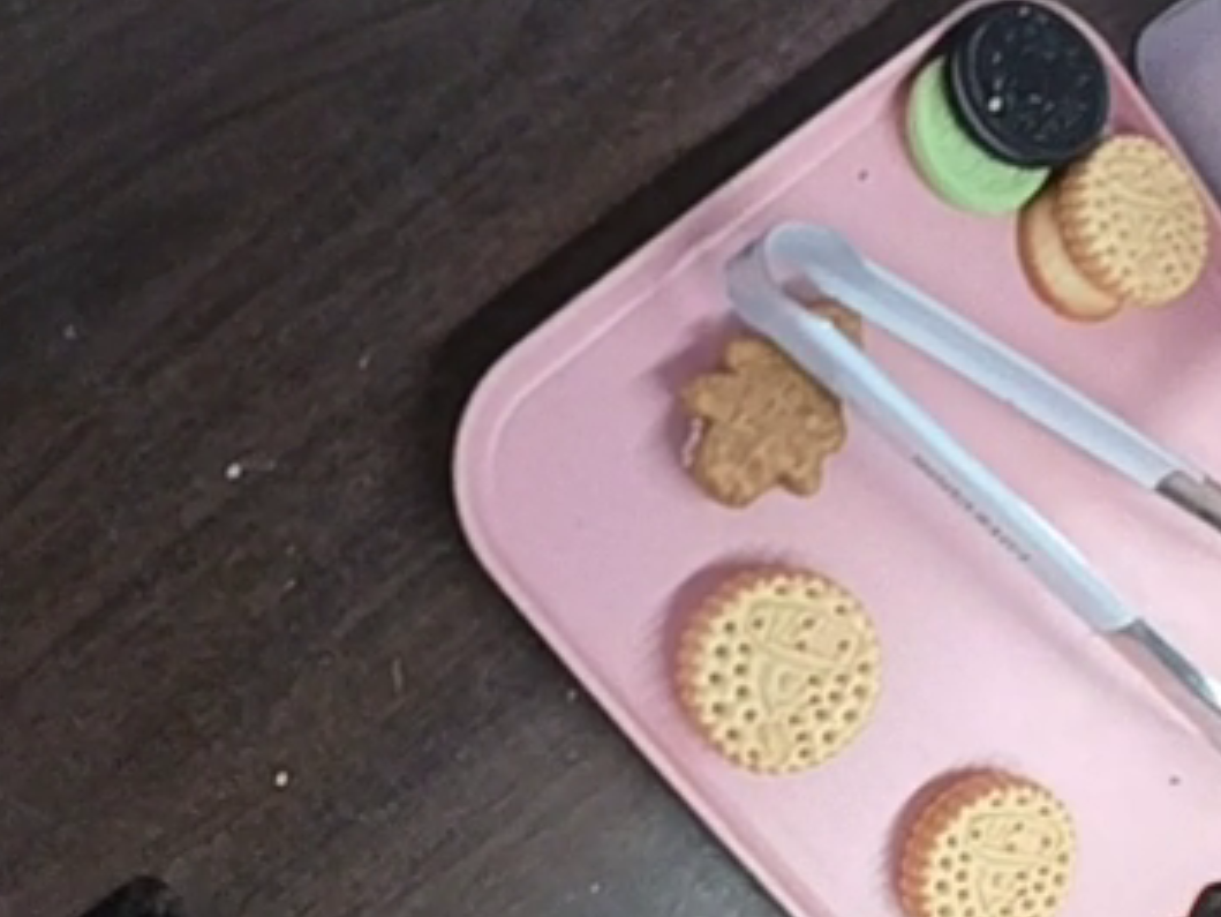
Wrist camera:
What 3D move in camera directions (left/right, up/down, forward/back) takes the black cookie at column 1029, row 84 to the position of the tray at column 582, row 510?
Left 0.112 m / down 0.105 m / back 0.026 m

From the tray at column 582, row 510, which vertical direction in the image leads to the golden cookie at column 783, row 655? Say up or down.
Down

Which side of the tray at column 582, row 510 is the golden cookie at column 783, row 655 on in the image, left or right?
Right

